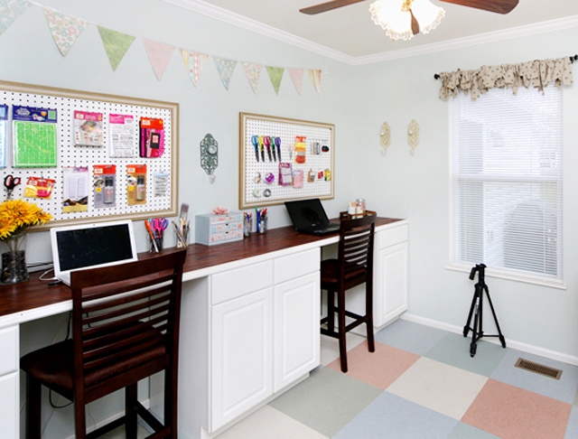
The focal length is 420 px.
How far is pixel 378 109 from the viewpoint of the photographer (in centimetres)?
380

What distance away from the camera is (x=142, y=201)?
233 centimetres

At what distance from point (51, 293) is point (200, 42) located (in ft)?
5.57

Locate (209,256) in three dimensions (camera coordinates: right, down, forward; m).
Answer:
(-0.42, 0.20, 2.24)

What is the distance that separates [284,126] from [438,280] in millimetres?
1832

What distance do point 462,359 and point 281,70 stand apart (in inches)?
97.5

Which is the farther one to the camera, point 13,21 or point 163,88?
point 163,88

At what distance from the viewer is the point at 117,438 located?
2.14m

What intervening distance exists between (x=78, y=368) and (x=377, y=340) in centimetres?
240

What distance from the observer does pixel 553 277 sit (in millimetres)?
3043

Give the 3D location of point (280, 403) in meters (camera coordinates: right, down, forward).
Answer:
(-0.05, 1.08, 2.46)

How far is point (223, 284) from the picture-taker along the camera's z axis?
6.81ft

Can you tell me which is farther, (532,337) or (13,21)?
(532,337)

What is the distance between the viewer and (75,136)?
2.03 meters

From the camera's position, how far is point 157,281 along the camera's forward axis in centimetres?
166

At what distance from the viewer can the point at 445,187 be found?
3469 millimetres

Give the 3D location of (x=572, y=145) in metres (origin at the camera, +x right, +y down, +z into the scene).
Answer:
(1.95, -0.51, 2.89)

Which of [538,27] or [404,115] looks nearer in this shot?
[538,27]

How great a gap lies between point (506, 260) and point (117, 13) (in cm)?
311

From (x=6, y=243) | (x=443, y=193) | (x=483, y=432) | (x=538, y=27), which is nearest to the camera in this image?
(x=6, y=243)

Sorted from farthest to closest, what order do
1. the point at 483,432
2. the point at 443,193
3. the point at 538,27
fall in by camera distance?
the point at 443,193
the point at 538,27
the point at 483,432

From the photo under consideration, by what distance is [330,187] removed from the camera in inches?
145

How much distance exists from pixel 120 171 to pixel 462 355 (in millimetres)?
2630
